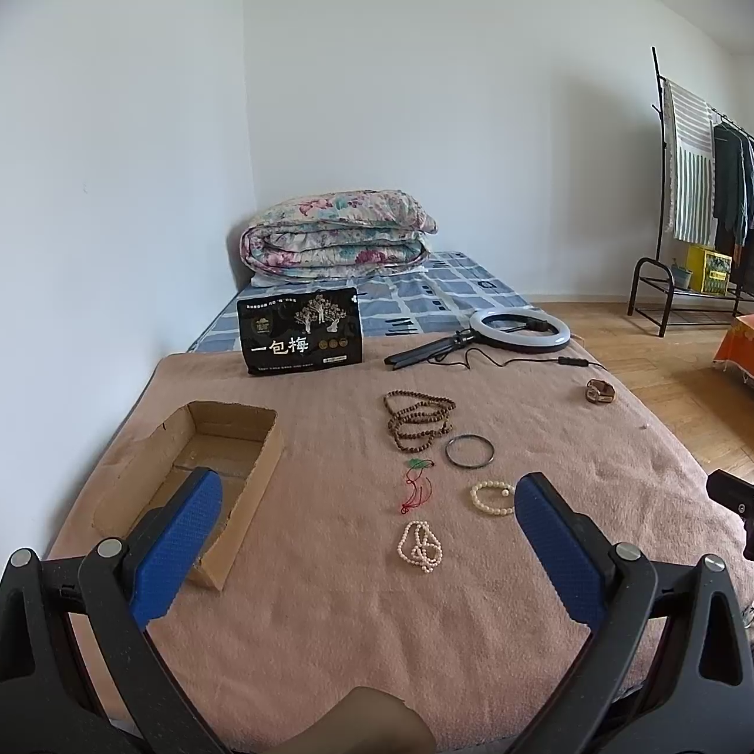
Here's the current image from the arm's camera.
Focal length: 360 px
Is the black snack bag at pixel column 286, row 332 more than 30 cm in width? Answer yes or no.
No.
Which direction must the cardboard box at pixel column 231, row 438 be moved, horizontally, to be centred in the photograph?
Right.
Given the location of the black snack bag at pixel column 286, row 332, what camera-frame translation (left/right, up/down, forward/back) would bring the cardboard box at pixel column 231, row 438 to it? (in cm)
Right by 5 cm; up by 18 cm; forward by 16 cm.
